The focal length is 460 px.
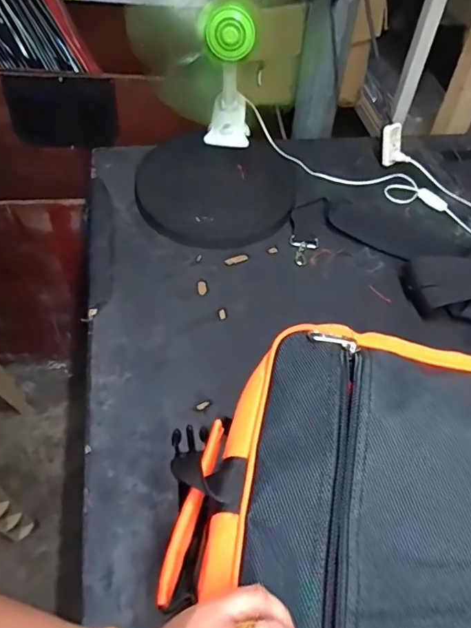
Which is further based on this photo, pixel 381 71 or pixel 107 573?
pixel 381 71

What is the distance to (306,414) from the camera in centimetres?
34.2

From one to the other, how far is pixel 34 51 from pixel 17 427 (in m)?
1.330

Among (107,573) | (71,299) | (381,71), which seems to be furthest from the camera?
(381,71)

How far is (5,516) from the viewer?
1142 mm

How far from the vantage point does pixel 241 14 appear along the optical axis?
67.1cm

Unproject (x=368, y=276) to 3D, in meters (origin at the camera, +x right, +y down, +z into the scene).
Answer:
(0.216, -0.062, 0.736)

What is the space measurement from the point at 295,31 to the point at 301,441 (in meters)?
1.144

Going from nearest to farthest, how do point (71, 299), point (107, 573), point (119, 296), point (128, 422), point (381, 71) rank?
point (107, 573) < point (128, 422) < point (119, 296) < point (71, 299) < point (381, 71)

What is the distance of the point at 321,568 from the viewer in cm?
29.8

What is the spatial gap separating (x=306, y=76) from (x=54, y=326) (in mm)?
944

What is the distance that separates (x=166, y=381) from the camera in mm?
603

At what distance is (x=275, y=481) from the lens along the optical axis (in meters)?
0.321

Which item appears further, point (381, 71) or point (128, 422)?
point (381, 71)

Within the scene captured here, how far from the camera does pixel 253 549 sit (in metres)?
0.301

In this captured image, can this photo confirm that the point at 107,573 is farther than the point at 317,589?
Yes

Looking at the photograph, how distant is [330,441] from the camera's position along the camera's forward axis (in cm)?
33.0

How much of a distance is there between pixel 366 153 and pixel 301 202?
0.247m

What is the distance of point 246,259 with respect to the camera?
747 millimetres

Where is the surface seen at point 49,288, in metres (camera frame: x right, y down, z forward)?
(-0.462, -0.067, 1.190)

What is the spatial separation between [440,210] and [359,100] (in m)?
0.783

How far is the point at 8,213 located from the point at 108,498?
2.423 feet

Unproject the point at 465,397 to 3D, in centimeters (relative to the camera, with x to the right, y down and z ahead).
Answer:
(17.6, 6.3, 35.1)
